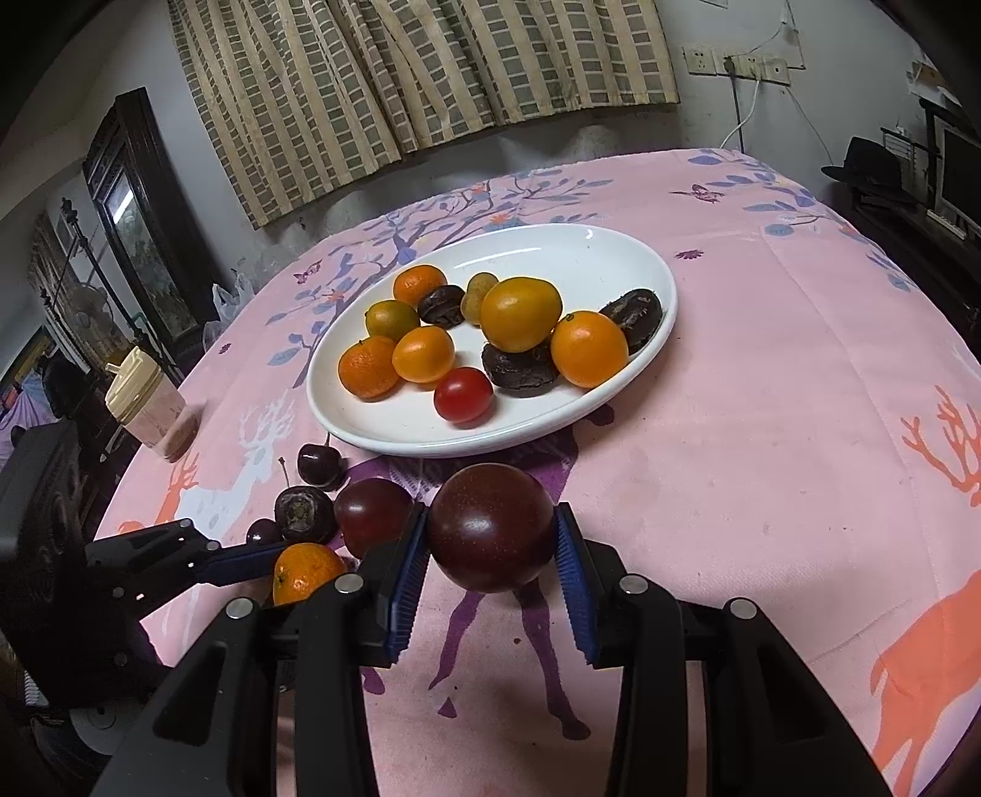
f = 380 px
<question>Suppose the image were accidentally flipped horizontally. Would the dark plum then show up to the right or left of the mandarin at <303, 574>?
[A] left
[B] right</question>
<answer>[A]</answer>
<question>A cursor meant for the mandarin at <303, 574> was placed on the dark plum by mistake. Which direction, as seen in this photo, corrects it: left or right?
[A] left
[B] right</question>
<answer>[A]</answer>
